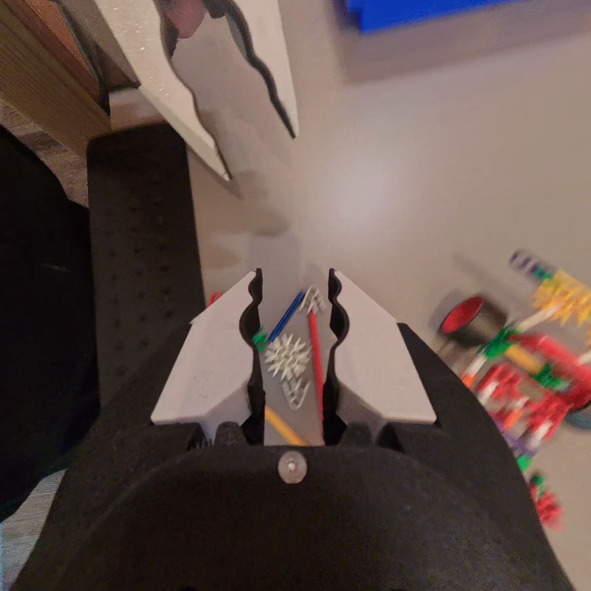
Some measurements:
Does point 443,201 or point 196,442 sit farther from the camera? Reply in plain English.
Ranking point 443,201 and point 196,442 by depth, the farther comes out as point 443,201.

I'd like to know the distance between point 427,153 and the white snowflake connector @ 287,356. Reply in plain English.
A string stretched from point 427,153 to the white snowflake connector @ 287,356 would measure 23.6 cm.

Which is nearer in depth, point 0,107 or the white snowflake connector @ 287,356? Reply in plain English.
For point 0,107 versus the white snowflake connector @ 287,356, closer to the camera is the white snowflake connector @ 287,356.

